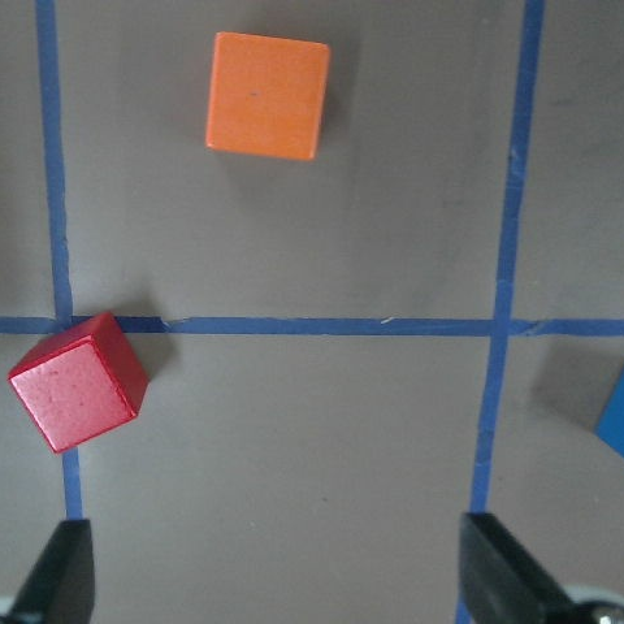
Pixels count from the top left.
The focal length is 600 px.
1. Which way, left or right in the camera view, would the red block at x=82, y=382 need to slide to close the horizontal gap with the blue block at x=619, y=428?
right
2. Which direction word would mislead someone about where the red block at x=82, y=382 is relative to the blue block at x=619, y=428, right or left?
right
